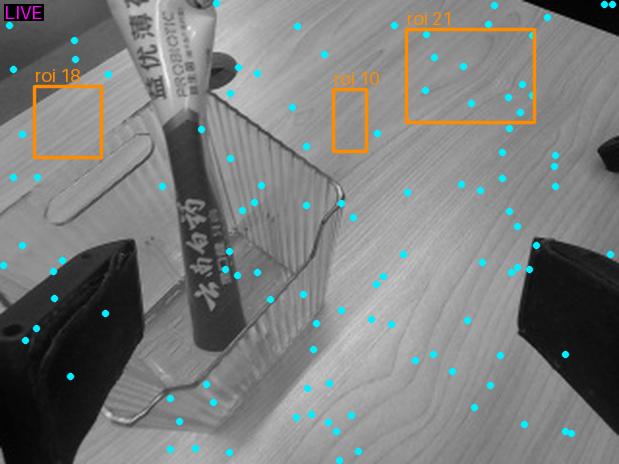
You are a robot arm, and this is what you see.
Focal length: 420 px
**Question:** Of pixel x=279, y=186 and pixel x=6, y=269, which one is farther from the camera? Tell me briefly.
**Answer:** Looks like pixel x=279, y=186.

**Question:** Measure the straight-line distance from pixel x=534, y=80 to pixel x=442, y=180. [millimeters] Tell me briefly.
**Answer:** Approximately 129 mm.

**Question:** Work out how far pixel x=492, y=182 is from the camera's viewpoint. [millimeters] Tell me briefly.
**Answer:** About 288 mm.

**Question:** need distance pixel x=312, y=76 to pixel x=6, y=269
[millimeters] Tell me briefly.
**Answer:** 268 mm

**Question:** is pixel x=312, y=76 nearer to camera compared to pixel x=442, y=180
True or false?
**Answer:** false

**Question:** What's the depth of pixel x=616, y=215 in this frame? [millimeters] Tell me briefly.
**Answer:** 275 mm.

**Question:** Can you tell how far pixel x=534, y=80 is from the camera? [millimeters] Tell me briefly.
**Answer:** Approximately 337 mm.

